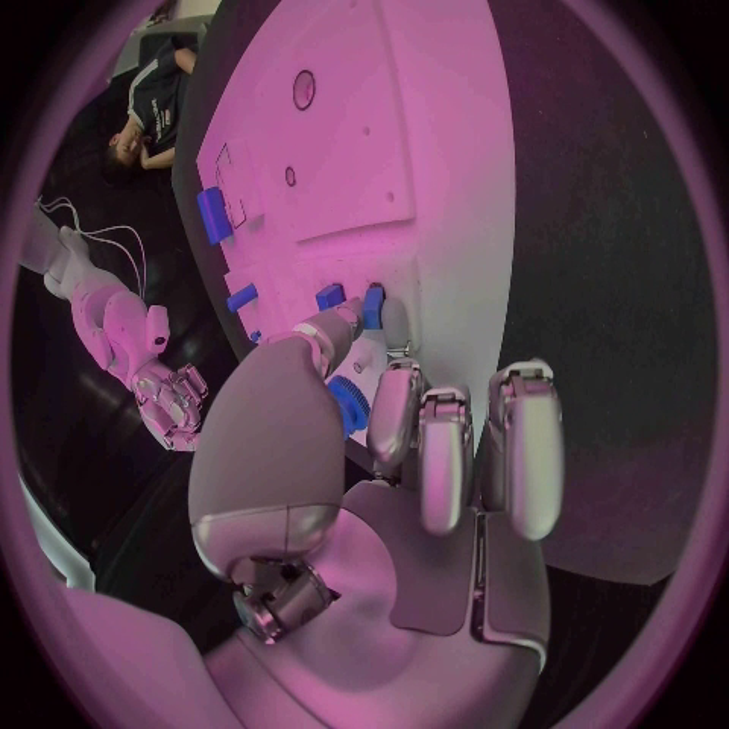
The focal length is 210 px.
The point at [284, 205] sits 143 millimetres from the camera.
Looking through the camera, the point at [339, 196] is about 114 millimetres away.
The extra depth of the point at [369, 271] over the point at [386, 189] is 35 millimetres.
